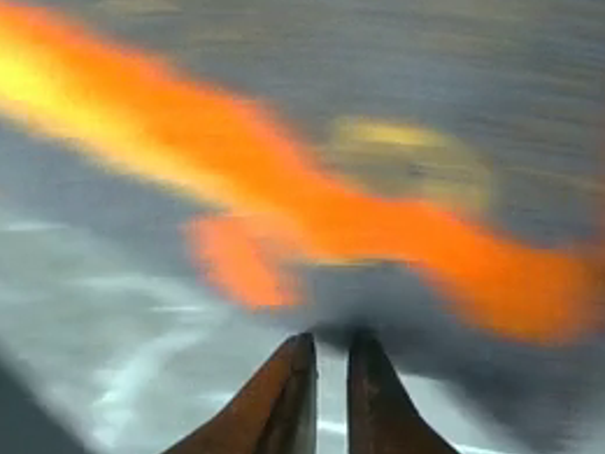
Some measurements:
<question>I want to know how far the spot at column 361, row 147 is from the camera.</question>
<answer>146 mm</answer>
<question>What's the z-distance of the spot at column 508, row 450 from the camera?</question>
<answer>173 mm</answer>
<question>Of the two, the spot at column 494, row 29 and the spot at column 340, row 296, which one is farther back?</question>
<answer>The spot at column 340, row 296</answer>
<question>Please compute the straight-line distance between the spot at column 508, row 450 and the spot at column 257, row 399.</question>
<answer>77 mm</answer>
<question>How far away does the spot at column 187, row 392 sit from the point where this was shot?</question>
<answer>246 mm</answer>
